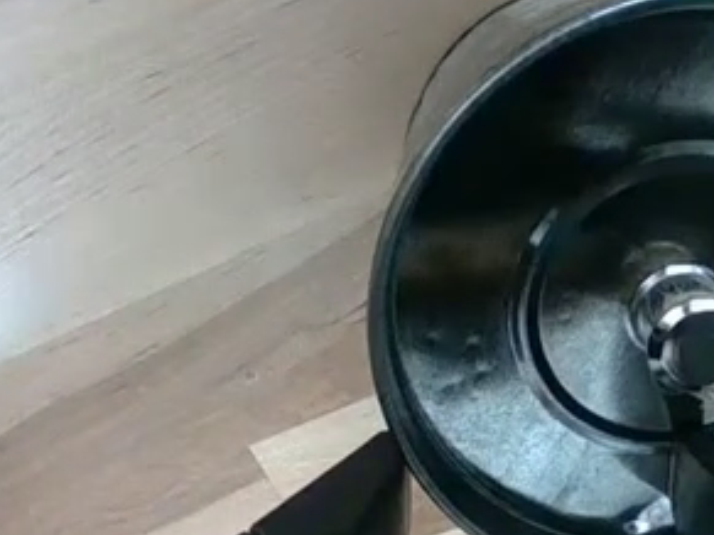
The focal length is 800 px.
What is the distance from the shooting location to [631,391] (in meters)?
0.101

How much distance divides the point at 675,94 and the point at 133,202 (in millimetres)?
107

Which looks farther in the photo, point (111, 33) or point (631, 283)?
point (111, 33)

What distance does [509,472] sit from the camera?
0.107 metres

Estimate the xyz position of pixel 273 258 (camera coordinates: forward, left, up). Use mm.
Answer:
(161, 16, 1)

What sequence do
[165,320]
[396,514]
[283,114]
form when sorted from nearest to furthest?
[396,514]
[283,114]
[165,320]

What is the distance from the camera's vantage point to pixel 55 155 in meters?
0.162

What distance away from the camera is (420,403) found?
0.106 meters

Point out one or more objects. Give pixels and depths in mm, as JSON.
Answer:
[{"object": "wall", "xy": [445, 487], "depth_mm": 104}, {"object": "shiny silver metal cup holder", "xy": [707, 307], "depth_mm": 89}]

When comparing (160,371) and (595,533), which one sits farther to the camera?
(160,371)

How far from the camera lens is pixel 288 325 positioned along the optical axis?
6.53 inches

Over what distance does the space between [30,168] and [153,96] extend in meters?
0.030

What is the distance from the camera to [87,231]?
16.6cm

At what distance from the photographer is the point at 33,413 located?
7.30 inches

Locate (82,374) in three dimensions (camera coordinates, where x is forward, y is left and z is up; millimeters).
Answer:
(179, 58, -23)

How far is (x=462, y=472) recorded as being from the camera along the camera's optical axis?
10.7 centimetres

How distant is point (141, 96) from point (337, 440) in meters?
0.079

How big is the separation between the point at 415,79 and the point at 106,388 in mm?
95
